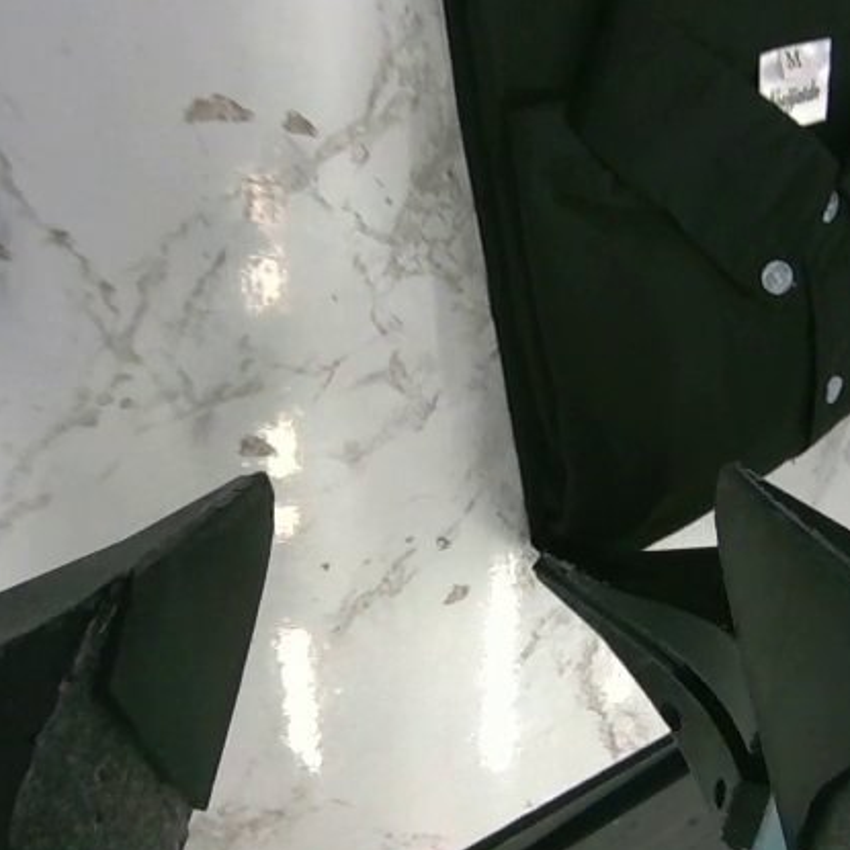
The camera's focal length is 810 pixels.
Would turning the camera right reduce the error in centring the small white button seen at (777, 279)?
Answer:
yes
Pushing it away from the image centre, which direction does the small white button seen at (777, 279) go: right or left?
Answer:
right
